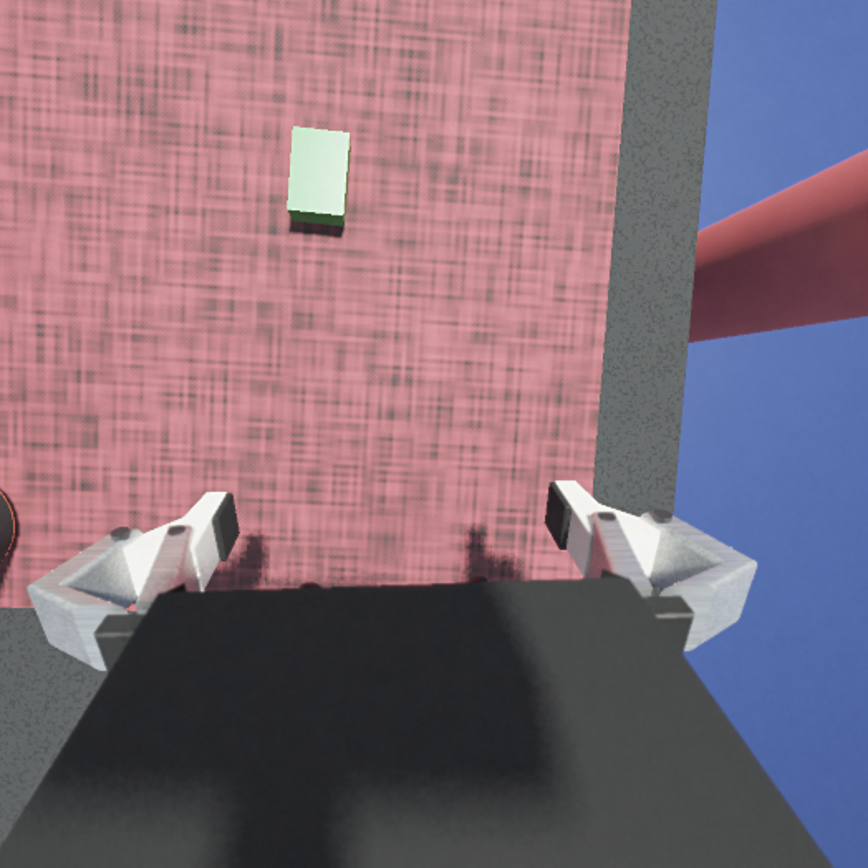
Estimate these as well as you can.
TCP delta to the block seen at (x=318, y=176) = left by 3.2cm / up by 10.6cm / forward by 11.1cm
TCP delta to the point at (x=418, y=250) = right by 1.5cm / up by 7.4cm / forward by 11.7cm
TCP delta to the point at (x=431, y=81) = right by 2.2cm / up by 15.0cm / forward by 14.3cm
